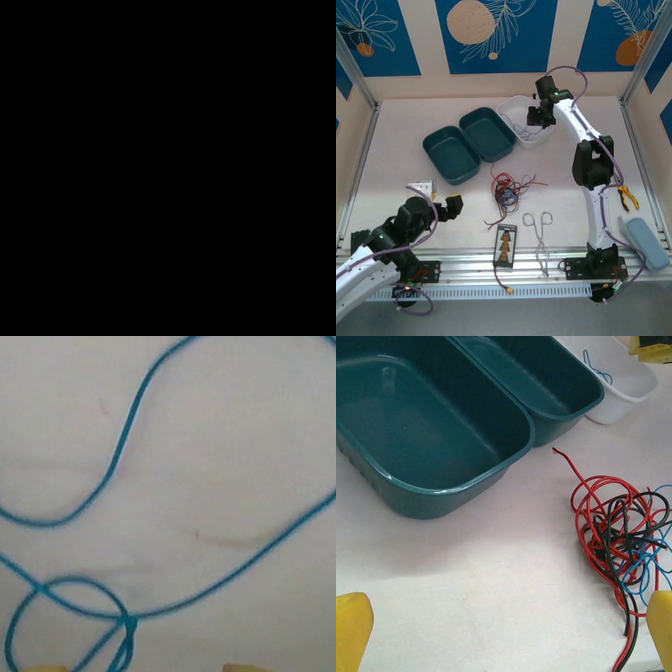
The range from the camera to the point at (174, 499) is 17.6 centimeters.
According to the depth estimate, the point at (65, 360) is 17.8 centimeters from the camera.
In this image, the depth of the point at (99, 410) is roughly 17.8 centimeters.
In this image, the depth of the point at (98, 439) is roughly 17.8 centimeters.
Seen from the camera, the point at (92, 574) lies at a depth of 18.2 centimeters.
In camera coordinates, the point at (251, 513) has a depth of 17.3 centimeters.
